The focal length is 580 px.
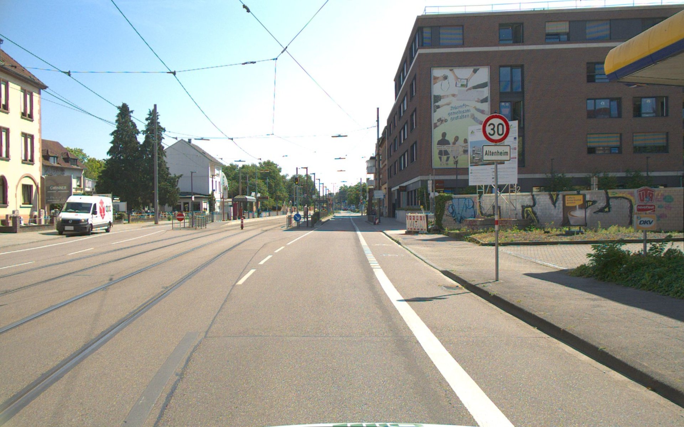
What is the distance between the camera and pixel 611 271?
1164cm

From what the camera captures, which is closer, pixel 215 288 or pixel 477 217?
pixel 215 288

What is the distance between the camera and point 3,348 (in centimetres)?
652

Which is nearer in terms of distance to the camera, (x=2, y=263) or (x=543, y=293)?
(x=543, y=293)

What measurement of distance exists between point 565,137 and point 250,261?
39.4 meters

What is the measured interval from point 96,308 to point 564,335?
7.01 m

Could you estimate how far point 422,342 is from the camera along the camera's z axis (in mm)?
6777

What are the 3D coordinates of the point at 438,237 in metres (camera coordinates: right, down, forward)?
(4.47, 1.31, 28.33)

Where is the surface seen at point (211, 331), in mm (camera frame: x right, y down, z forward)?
(-1730, 1473, 7327)

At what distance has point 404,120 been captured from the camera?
62202 millimetres

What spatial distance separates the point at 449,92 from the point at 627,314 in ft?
144

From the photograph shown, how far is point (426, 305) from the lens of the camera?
948cm

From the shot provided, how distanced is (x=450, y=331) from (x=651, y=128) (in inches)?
1908

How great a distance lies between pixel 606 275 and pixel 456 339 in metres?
6.26

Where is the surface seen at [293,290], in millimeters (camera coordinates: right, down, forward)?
(-1060, 1494, 11213)

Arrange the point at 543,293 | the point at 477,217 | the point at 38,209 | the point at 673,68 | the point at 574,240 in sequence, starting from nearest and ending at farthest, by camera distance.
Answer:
the point at 543,293
the point at 673,68
the point at 574,240
the point at 477,217
the point at 38,209

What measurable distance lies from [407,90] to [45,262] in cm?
4572

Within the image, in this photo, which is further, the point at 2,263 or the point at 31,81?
the point at 31,81

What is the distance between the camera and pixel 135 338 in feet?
22.8

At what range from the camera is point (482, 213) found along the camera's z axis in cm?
3145

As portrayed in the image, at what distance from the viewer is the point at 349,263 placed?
660 inches

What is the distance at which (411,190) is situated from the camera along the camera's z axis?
58967 mm

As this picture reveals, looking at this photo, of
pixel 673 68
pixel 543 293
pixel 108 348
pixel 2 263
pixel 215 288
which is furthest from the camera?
pixel 2 263
